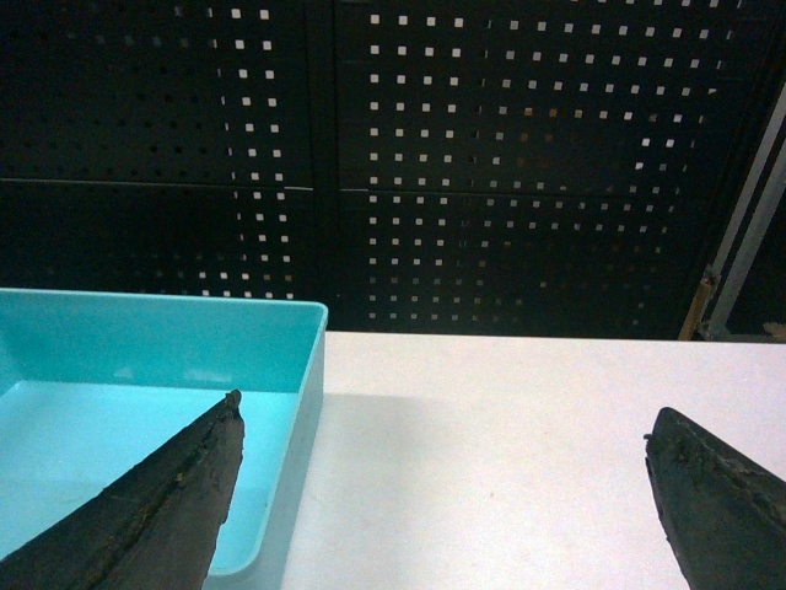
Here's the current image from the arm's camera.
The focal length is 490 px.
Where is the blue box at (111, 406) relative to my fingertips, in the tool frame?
left: 28.0 cm / down: 23.4 cm / forward: 25.9 cm

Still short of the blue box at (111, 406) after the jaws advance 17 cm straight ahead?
yes

